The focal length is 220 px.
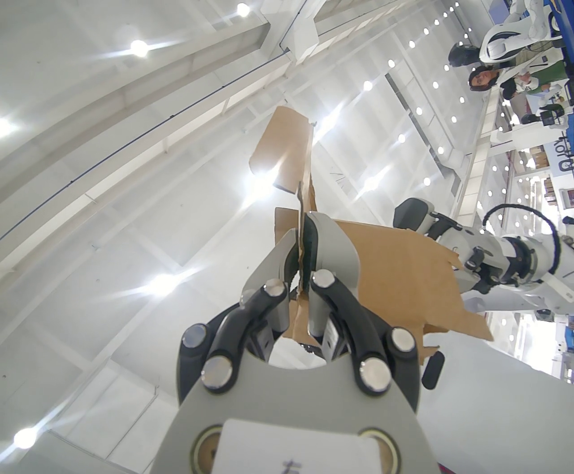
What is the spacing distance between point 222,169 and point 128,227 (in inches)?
77.68

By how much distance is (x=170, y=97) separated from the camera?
389.1cm

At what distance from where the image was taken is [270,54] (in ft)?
15.29

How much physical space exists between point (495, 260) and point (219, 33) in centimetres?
522.0

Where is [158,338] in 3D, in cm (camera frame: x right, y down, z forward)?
(-242.6, 195.7, 360.4)

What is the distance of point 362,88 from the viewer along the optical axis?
503.7 cm

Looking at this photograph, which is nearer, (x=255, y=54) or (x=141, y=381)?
(x=141, y=381)

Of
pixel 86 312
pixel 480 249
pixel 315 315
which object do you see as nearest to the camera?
pixel 315 315

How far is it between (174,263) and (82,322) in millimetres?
1711

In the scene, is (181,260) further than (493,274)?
Yes

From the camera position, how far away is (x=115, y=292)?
3434 mm

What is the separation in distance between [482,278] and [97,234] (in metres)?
4.83

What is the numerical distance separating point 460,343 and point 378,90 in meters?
6.15

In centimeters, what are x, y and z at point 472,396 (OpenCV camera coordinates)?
(28.0, 27.1, 32.6)

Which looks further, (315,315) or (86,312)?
(86,312)

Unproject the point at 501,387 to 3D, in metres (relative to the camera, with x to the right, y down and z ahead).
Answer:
(0.330, 0.260, 0.324)

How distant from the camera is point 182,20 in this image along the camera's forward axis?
3304 millimetres

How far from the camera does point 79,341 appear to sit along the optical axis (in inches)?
123.95

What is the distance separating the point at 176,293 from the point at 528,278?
4407 mm

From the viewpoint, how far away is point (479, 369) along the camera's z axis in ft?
1.16

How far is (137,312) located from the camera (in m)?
3.51

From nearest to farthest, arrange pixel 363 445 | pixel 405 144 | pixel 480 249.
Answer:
pixel 363 445 → pixel 480 249 → pixel 405 144

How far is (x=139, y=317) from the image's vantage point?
3.50m
